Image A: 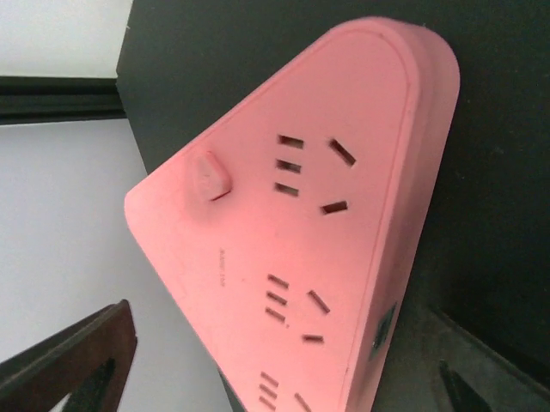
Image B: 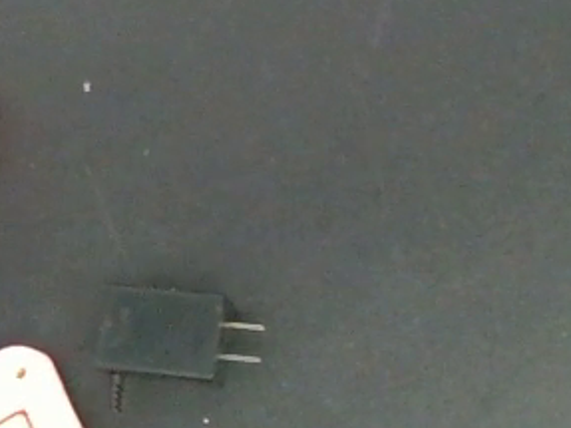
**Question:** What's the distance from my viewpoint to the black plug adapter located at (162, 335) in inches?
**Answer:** about 12.2 inches

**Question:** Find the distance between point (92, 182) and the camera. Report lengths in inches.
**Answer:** about 14.2 inches

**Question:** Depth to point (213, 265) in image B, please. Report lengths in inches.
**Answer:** about 13.4 inches

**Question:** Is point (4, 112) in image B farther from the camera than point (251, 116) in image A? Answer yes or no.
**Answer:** yes

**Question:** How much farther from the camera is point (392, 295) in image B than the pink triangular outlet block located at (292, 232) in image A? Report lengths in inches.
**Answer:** 9.4 inches

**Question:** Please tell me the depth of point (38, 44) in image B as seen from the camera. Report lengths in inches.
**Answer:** about 15.2 inches

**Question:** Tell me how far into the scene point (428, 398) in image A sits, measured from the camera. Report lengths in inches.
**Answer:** about 4.4 inches

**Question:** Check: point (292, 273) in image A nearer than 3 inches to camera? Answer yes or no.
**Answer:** no

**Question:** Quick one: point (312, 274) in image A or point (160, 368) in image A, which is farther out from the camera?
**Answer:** point (160, 368) in image A

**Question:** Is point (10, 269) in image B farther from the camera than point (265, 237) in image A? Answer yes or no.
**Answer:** yes

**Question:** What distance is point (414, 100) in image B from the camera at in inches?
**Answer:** about 13.9 inches

